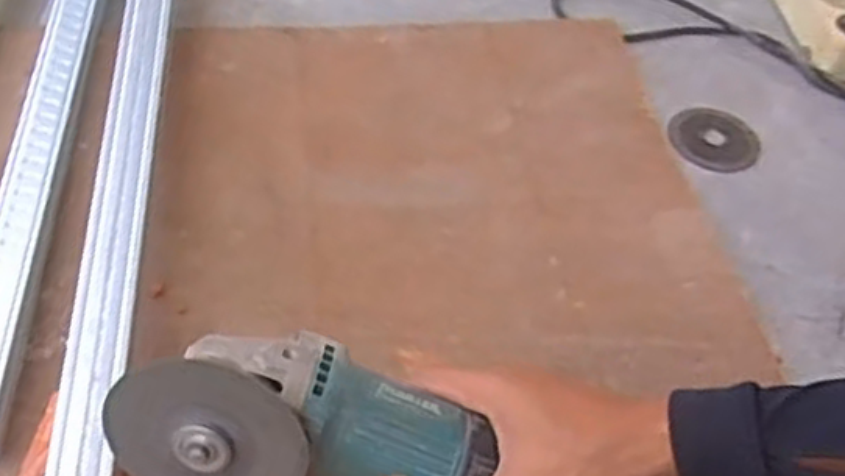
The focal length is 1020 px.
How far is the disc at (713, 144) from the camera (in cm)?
85.5
